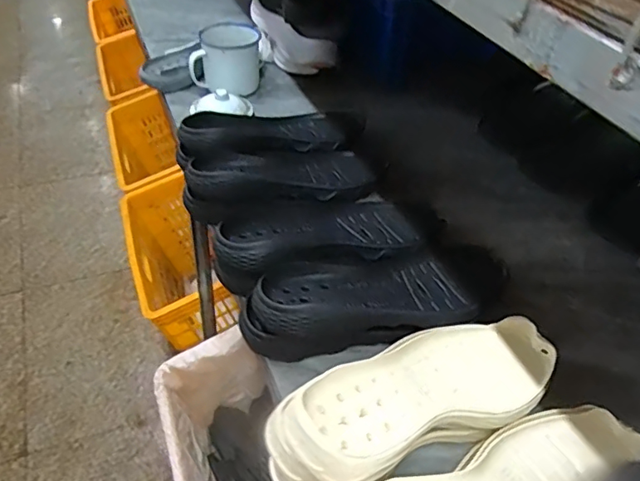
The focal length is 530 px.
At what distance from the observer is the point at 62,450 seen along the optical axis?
142.8 centimetres

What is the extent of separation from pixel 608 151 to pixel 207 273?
766 millimetres

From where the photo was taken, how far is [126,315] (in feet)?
5.884

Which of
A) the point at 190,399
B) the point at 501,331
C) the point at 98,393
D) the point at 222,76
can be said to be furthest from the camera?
the point at 98,393

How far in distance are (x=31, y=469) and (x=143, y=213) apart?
30.08 inches

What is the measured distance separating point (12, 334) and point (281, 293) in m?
1.585

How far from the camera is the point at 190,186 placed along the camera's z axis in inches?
26.72

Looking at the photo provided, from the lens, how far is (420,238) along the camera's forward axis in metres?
0.678

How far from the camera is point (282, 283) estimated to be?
559mm

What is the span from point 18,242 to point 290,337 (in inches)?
76.38

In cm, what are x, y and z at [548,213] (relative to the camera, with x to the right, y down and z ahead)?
(32.2, -3.7, 75.5)

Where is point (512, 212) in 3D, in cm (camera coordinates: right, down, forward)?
(27.1, -4.0, 75.2)

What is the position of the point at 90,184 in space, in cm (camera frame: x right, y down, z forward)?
(-108.5, -26.6, 246.7)

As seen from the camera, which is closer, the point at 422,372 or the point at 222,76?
the point at 422,372

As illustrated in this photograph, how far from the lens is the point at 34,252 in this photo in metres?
2.072

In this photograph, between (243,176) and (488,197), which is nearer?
(243,176)

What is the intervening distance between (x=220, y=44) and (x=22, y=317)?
1339 mm

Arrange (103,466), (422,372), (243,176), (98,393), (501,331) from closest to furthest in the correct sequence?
(422,372) < (501,331) < (243,176) < (103,466) < (98,393)

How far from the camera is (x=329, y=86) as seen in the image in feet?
3.319

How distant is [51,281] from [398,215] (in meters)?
1.656

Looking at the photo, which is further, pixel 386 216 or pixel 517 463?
pixel 386 216

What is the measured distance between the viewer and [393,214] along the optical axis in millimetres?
714

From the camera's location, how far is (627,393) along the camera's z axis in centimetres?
54.4
